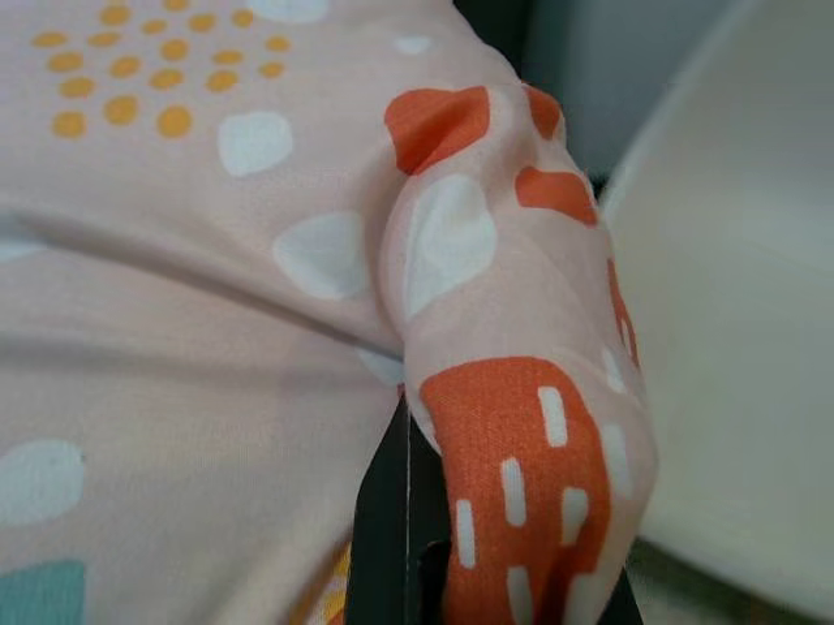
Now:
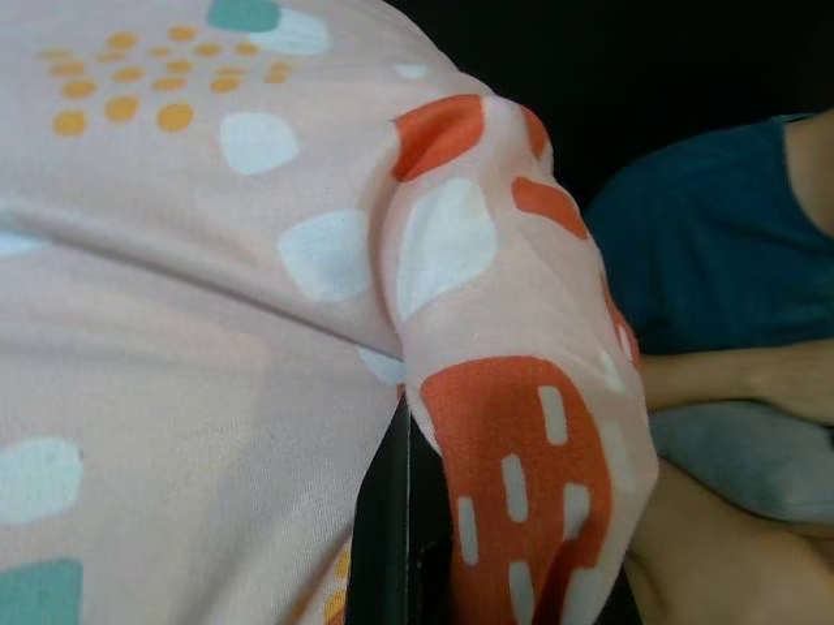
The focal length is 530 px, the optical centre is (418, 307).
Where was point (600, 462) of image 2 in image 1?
on the gripper
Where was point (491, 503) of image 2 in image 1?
moved
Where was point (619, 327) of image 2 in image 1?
on the gripper
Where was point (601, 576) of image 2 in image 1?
on the gripper
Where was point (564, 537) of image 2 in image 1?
on the gripper
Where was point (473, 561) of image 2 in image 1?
moved
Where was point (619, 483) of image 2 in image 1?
on the gripper
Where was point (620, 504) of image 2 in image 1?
on the gripper
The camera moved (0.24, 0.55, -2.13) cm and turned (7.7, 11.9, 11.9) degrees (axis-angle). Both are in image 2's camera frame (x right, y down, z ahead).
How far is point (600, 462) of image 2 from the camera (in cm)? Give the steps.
Same point in image 1: it moves with the camera, so can't triangulate
Estimated depth ≈ 6.3 cm
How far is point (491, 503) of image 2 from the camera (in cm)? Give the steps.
Same point in image 1: it moved, so can't triangulate
Estimated depth ≈ 6.2 cm
